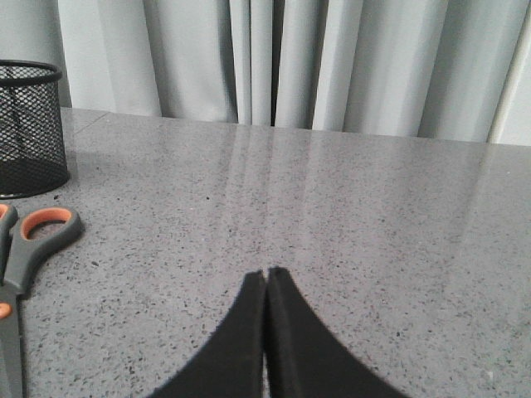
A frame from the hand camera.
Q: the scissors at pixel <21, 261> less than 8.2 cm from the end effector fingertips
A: no
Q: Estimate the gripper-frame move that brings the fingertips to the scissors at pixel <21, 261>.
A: 14.7 cm left, 5.5 cm down, 11.8 cm forward
